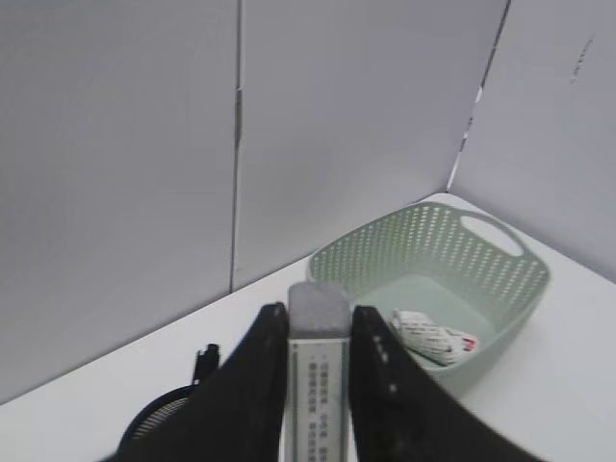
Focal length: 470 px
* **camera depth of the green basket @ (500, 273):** 48.7 centimeters.
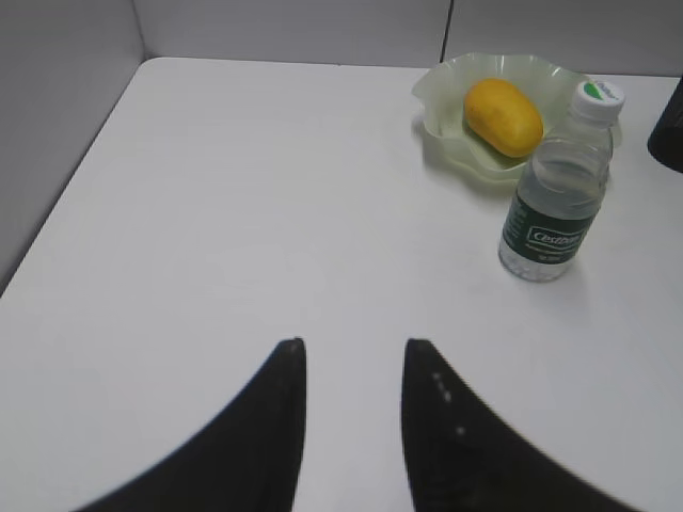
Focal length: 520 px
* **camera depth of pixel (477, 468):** 7.0 centimeters.
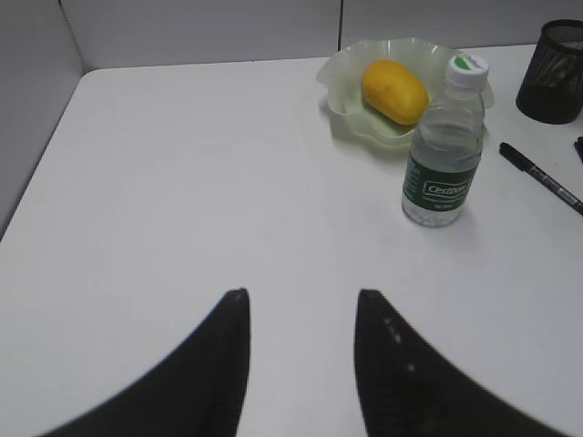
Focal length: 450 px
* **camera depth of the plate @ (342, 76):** 59.7 centimeters.
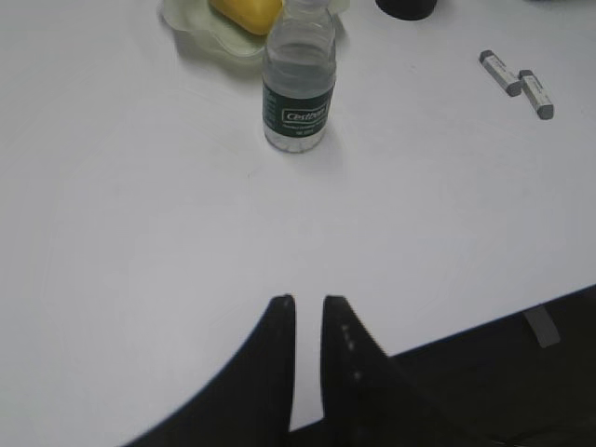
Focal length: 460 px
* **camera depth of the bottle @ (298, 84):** 36.4 centimeters.
